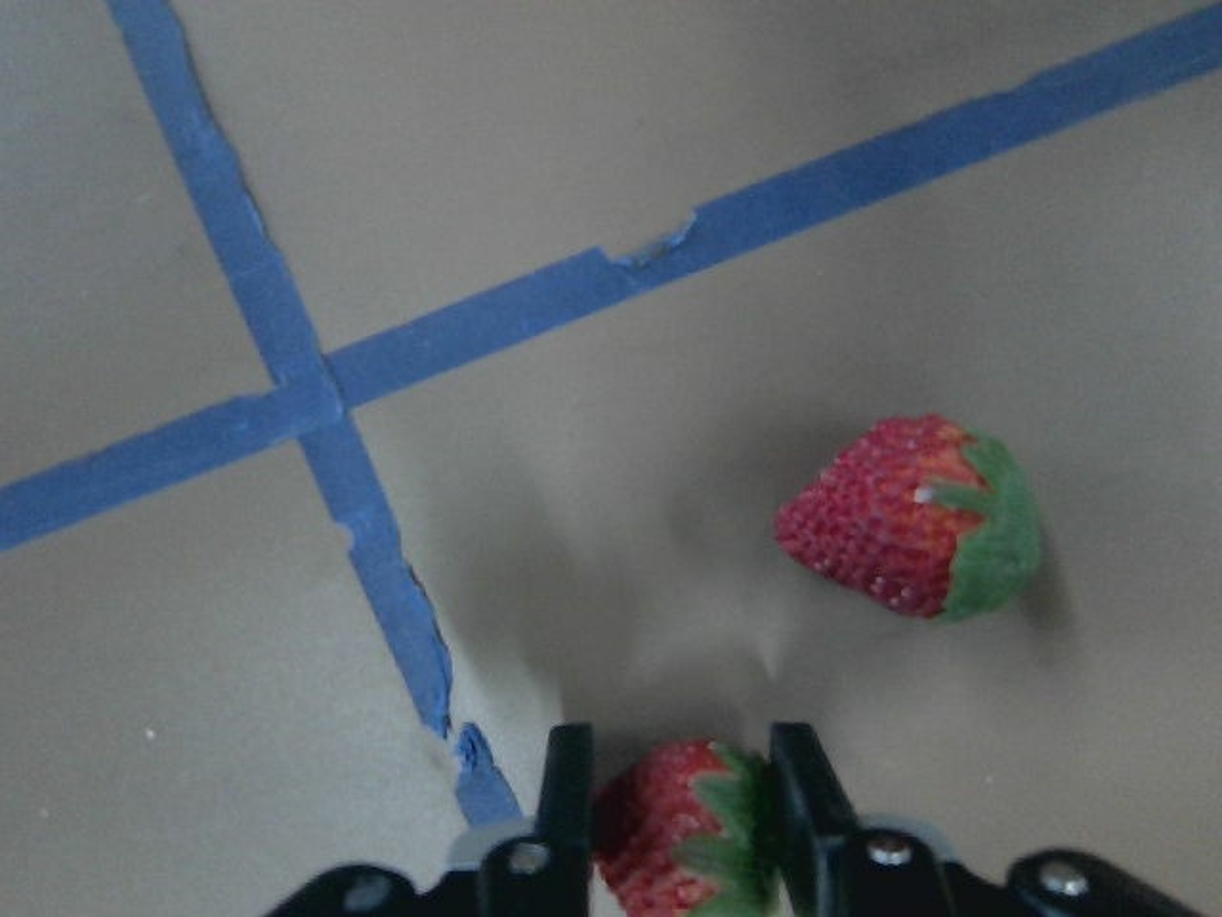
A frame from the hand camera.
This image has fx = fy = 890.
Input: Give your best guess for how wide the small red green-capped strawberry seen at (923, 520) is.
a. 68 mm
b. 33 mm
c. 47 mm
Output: b
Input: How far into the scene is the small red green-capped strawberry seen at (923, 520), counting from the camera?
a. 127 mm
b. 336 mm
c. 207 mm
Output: a
